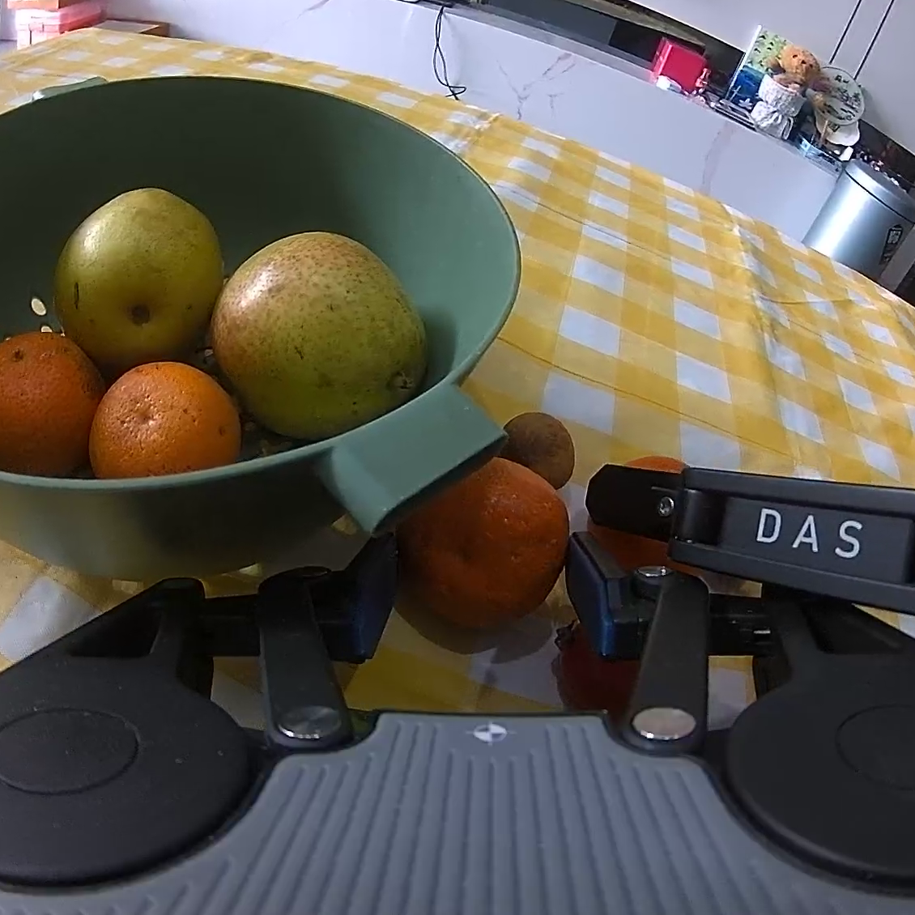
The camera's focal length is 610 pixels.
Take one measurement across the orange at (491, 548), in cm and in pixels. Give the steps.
True span ≈ 4.3 cm
Endpoints: (416, 598), (563, 502)
Apparent span = sqrt((563 - 416)^2 + (598 - 502)^2) = 176 px
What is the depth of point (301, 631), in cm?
8.0
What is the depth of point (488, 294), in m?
0.159
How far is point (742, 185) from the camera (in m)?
1.563
